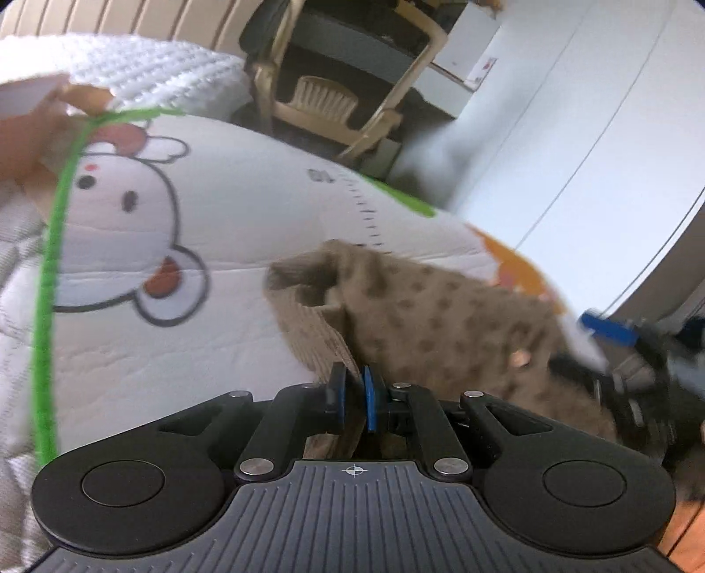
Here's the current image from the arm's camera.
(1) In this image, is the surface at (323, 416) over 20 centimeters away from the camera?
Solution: No
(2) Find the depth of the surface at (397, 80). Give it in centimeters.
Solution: 88.0 centimeters
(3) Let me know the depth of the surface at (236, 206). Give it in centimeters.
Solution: 25.9 centimeters
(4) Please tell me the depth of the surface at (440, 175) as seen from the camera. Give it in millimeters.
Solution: 1462 millimeters
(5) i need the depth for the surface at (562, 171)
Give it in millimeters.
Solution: 842 millimeters
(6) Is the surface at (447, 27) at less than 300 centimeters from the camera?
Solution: Yes
